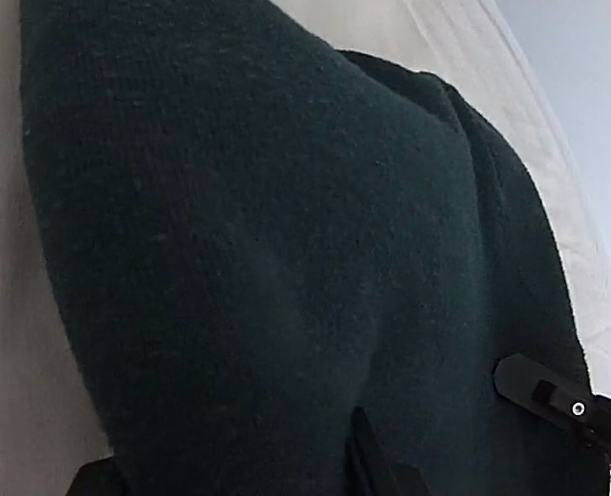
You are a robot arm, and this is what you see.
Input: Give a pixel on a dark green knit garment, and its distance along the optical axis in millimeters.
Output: (231, 226), 106 mm
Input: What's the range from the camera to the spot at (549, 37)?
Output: about 1166 mm
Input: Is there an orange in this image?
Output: nope
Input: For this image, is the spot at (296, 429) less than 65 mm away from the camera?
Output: nope
